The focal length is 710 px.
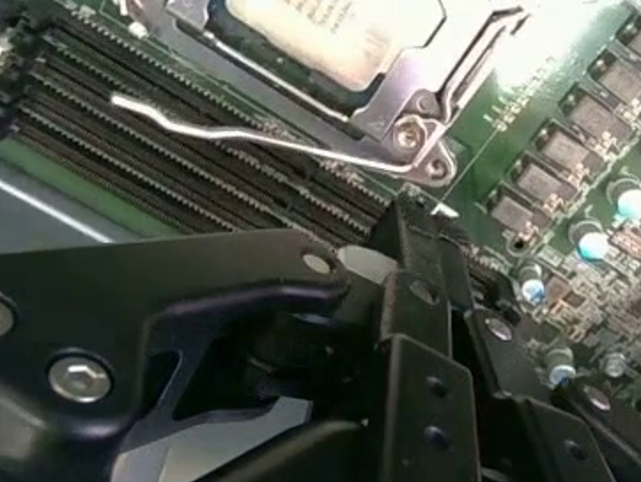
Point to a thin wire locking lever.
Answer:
(270, 140)

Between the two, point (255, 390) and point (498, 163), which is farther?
point (498, 163)

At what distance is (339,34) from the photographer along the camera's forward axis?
0.163 metres

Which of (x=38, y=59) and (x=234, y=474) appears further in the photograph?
(x=38, y=59)

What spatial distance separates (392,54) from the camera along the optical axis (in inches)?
6.50

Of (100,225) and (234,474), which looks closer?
(234,474)

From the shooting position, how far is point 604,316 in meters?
0.200

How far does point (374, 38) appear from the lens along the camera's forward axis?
163 millimetres

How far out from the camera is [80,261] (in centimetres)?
8.7

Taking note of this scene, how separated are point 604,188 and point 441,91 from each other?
52 mm

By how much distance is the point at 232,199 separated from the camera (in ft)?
0.630

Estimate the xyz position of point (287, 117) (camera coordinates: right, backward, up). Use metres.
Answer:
(-0.008, -0.181, 0.031)

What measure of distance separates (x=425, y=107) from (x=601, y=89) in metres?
0.042

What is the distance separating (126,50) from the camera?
176 mm

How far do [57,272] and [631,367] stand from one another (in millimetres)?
180

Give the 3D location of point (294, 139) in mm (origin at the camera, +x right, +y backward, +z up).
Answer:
(-6, -184, 26)

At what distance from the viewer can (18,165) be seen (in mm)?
195
